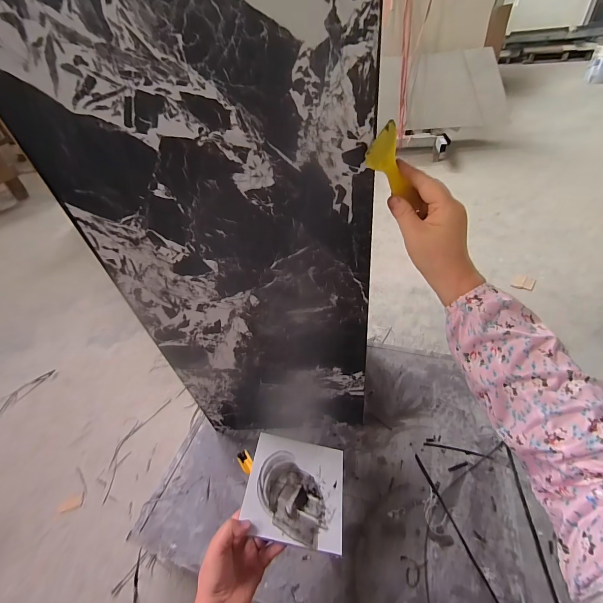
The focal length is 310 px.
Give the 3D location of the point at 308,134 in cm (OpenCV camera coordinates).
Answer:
(0.7, -16.4, 30.2)

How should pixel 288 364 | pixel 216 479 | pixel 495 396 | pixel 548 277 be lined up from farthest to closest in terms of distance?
pixel 548 277
pixel 216 479
pixel 288 364
pixel 495 396

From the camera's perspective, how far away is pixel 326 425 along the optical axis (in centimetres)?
72.3

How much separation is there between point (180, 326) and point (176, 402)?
634mm

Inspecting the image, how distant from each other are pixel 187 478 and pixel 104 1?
2.522ft

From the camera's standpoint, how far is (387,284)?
1.34 m

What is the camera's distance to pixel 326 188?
339 millimetres

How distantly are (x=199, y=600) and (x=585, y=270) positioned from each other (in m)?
1.57

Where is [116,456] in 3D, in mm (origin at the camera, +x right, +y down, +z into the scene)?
(-543, 457, 903)

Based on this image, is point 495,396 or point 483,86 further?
point 483,86

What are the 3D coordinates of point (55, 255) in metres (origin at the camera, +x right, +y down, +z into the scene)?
(-1.310, -0.245, 1.638)

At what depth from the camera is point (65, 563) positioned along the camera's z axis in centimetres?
74.0

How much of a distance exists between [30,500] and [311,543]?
2.892ft

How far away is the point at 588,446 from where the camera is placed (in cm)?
24.8

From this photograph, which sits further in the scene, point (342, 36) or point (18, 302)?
point (18, 302)

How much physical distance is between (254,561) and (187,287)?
1.307ft

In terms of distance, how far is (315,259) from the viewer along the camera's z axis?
1.329ft

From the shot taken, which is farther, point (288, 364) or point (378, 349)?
point (378, 349)

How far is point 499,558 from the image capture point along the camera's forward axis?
20.88 inches

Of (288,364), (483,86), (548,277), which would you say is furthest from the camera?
(483,86)

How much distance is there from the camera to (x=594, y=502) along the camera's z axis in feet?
0.76

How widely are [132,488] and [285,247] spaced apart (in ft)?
2.79

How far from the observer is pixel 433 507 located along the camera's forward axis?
59.1 cm
